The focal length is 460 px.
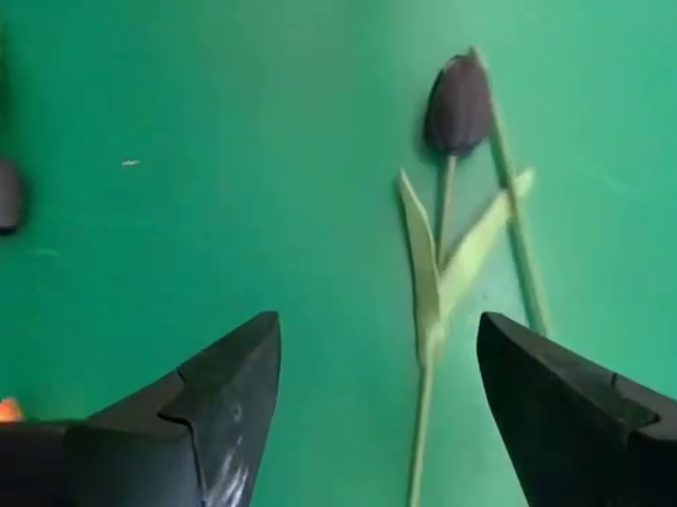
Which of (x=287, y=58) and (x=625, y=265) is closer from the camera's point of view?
(x=625, y=265)

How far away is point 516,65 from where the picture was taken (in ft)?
0.837

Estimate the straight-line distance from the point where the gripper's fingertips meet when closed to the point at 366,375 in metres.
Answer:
0.133

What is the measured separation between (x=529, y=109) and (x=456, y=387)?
0.156 meters

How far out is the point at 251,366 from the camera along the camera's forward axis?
0.261ft

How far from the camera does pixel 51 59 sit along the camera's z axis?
28.6 cm

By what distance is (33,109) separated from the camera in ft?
0.923

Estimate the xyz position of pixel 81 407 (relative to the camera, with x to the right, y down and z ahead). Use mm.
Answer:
(-141, 85, 247)

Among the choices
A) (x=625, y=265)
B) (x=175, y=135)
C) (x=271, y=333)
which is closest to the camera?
(x=271, y=333)

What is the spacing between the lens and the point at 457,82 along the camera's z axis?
0.221 m

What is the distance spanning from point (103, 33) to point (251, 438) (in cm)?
29.8

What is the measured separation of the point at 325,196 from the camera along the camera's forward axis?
0.830 ft

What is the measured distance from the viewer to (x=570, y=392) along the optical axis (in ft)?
0.223

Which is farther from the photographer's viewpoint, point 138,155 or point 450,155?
point 138,155

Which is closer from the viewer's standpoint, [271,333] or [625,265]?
[271,333]

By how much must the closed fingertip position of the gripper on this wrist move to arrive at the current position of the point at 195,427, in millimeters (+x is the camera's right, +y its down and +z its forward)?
(-29, 3, -51)

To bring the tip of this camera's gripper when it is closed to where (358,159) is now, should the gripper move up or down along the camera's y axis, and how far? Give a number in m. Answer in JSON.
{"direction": "up", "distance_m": 0.071}

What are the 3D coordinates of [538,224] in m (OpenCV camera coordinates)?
(0.105, -0.015, 0.239)

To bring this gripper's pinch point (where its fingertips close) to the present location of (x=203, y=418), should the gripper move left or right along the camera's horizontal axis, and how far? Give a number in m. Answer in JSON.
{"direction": "left", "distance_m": 0.029}

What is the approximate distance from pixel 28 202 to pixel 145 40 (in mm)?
122

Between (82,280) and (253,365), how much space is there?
0.222m

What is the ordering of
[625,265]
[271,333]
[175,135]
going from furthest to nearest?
[175,135], [625,265], [271,333]

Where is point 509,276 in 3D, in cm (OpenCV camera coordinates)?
(8.9, 1.2, 23.6)

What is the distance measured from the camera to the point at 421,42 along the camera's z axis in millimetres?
263

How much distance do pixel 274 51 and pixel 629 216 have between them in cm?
21.8

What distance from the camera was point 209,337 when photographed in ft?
0.808

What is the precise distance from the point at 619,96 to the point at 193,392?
272mm
